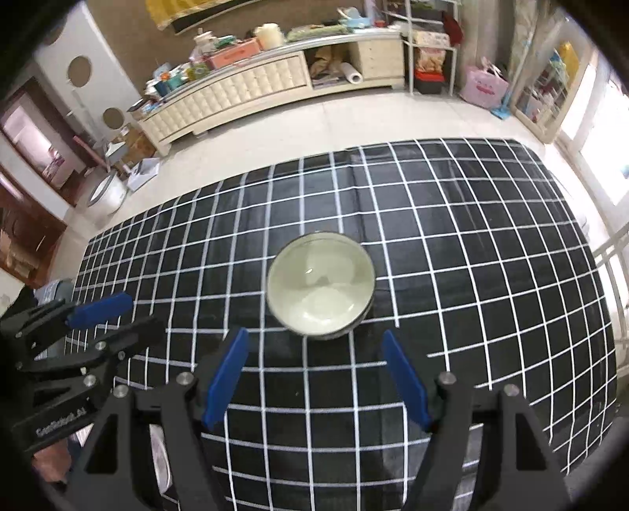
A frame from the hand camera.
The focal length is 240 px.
Given the tablecloth at <472, 256> and the spot at <162, 295>, the farther one from the lens is the spot at <162, 295>.
The range from the camera to the spot at <382, 86> is 120.3 cm.
Ranking the spot at <433, 161> and the spot at <202, 401> by depth, the farther comes out as the spot at <433, 161>.
The camera is separated from the spot at <406, 247> by 27.4 cm.
Looking at the spot at <210, 223> and the spot at <338, 397>, the camera sits closer to the spot at <338, 397>.
The spot at <210, 223> lies at a distance from the tablecloth at <472, 256> of about 38.3 cm.
A string stretched from the spot at <433, 161> to the spot at <382, 86> would measure 136.7 cm.
